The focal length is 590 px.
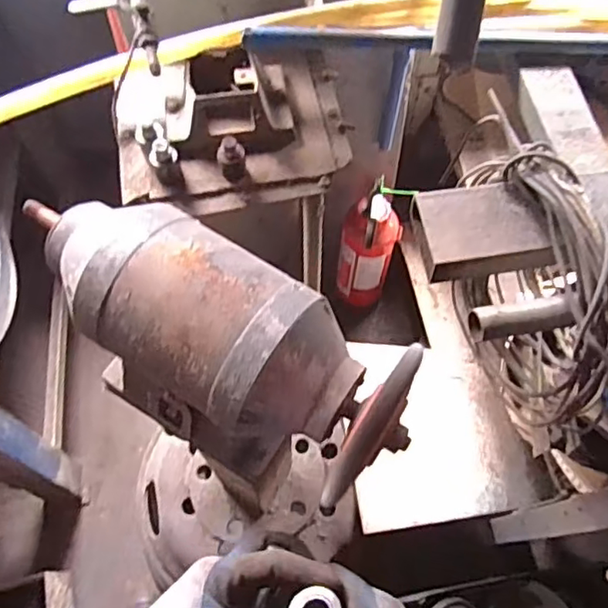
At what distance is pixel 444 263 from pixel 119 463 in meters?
1.13

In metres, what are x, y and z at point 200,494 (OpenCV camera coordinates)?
(-0.193, 0.363, 1.147)

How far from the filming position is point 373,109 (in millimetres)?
1216

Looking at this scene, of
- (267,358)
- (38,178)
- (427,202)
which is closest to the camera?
(267,358)

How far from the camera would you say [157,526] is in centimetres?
116.5

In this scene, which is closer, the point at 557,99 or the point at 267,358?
the point at 267,358

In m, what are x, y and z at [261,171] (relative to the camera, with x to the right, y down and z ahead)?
(-0.059, -0.192, 0.860)

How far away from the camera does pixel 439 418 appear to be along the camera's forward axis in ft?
4.49

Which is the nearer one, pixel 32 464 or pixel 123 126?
pixel 123 126

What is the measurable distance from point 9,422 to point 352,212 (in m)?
0.80

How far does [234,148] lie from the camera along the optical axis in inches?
32.13

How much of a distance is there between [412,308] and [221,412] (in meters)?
1.15

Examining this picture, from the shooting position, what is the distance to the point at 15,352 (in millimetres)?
1622

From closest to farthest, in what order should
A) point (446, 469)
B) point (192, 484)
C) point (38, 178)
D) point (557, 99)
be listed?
point (557, 99), point (192, 484), point (446, 469), point (38, 178)

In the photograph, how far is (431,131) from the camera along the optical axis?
169.1 cm

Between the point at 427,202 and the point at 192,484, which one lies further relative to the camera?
the point at 192,484

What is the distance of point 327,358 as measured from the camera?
42.9cm

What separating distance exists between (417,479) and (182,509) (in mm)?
491

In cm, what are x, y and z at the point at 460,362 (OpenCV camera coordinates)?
(38.9, 14.4, 143.0)

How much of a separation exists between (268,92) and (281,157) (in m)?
0.10

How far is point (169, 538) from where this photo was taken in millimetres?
1138

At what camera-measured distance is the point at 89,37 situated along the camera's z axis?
1415 millimetres

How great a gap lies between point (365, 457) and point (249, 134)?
1.937 ft
